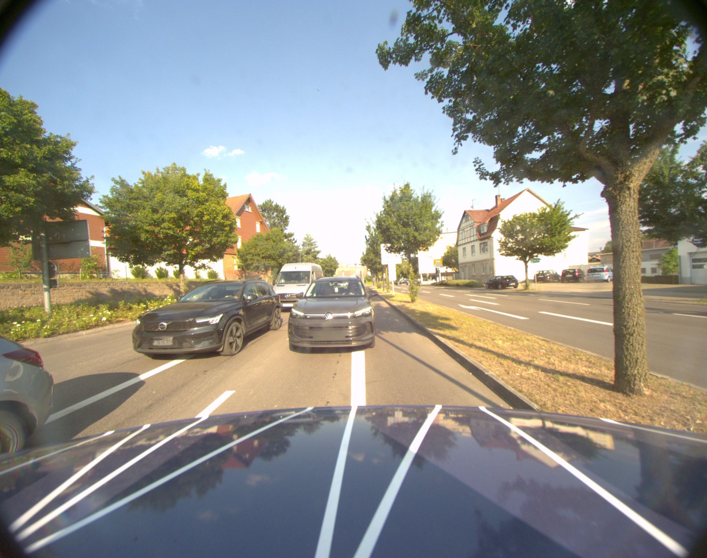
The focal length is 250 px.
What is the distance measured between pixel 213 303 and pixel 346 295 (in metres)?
3.76

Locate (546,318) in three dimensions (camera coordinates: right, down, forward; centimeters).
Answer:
(711, 134, 921)

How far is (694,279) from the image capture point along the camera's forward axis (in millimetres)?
21320

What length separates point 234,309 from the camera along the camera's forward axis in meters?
5.64

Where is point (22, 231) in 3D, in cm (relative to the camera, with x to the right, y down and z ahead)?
(-1155, -176, 862)

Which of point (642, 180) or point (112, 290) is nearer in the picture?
point (642, 180)

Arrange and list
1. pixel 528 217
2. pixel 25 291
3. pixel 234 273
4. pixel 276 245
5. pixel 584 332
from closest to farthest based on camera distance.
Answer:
pixel 584 332, pixel 25 291, pixel 528 217, pixel 276 245, pixel 234 273

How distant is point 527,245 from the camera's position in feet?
80.6

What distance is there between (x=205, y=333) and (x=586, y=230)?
92.6 metres

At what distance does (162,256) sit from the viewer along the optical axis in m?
13.9

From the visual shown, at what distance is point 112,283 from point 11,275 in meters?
4.75

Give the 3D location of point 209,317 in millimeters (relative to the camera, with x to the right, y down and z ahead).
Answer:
(-2875, 708, 4908)

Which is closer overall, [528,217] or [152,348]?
[152,348]

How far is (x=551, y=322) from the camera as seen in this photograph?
8379mm

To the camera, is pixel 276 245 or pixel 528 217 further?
pixel 276 245

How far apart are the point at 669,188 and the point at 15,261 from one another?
119 ft

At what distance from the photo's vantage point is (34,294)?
14572mm

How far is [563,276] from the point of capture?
27.1m

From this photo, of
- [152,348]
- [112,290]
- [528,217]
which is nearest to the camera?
[152,348]

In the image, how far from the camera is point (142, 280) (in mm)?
21740

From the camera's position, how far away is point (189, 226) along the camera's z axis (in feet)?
49.0

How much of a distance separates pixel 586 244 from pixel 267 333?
295 ft

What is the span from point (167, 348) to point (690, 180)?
1935cm
